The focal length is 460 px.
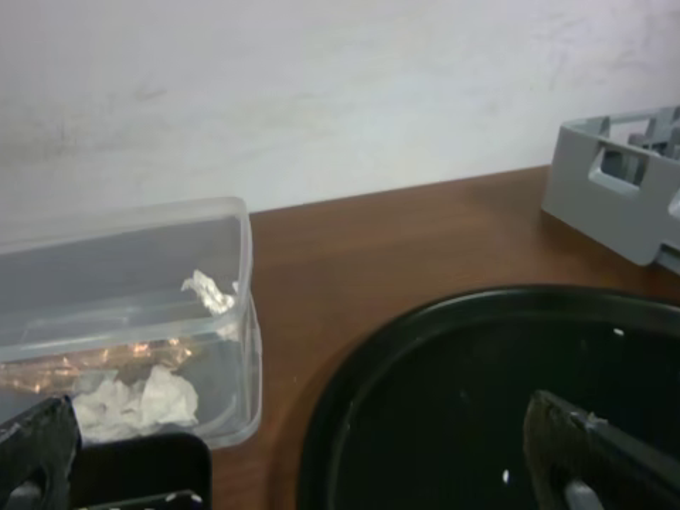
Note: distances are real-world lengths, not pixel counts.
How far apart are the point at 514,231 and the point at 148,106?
454 mm

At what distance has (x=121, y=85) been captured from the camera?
0.509m

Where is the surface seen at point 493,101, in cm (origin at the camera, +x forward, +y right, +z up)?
(65.8, 21.3, 21.4)

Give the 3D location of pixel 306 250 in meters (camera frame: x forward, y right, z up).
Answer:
(0.528, -0.039, 0.006)

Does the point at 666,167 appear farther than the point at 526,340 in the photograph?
Yes

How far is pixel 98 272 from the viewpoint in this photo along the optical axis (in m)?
0.408

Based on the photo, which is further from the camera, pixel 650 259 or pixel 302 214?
pixel 302 214

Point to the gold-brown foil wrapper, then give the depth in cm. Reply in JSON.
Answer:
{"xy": [77, 370], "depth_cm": 31.7}

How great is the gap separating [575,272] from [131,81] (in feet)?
1.702

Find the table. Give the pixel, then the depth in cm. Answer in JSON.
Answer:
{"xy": [418, 242], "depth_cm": 53.4}

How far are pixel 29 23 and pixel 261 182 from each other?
30.7cm

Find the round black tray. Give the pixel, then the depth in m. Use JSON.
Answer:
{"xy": [489, 370], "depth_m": 0.346}

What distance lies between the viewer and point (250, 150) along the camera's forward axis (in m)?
0.588

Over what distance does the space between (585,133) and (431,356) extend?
0.322 meters

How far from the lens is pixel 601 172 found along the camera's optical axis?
50.5 cm

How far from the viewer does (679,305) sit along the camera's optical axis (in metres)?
0.375

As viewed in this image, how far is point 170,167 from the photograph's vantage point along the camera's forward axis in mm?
568

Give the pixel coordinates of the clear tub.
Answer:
(233, 269)

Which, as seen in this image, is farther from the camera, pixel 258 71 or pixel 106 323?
pixel 258 71

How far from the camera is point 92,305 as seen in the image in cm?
42.1

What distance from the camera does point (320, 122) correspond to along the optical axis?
0.599 m
